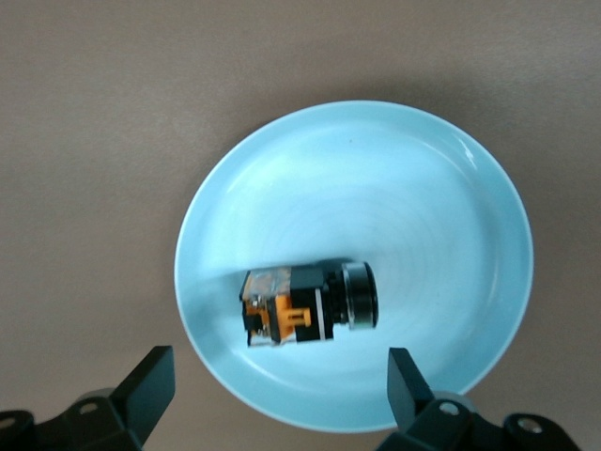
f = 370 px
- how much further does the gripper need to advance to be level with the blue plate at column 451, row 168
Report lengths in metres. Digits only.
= 0.028
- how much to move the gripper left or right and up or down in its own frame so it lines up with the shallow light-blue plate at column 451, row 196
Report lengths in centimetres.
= 8.7 to the right, then 7.7 up
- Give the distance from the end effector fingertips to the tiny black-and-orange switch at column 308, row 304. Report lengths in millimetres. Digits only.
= 31
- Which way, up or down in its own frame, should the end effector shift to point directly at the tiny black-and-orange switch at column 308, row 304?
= up
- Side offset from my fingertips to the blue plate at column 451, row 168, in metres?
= 0.085 to the right
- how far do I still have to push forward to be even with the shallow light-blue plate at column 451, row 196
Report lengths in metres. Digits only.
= 0.033
